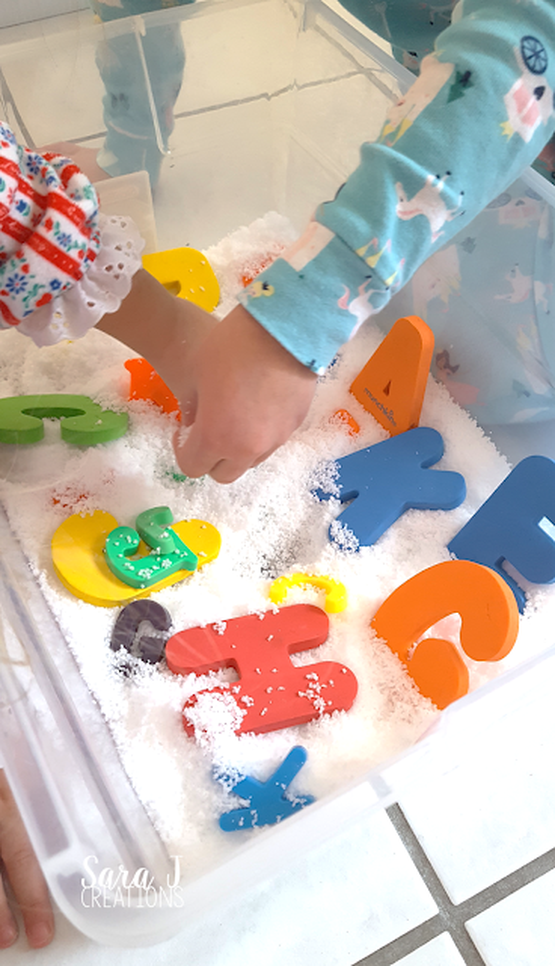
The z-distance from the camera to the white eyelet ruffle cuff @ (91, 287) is 0.44 meters.
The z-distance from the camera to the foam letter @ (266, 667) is 0.45 meters.
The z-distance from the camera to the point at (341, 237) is 0.38 meters.
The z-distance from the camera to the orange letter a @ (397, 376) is 0.53 meters.
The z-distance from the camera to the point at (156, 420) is 0.53 meters.
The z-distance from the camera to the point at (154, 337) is 0.49 meters.
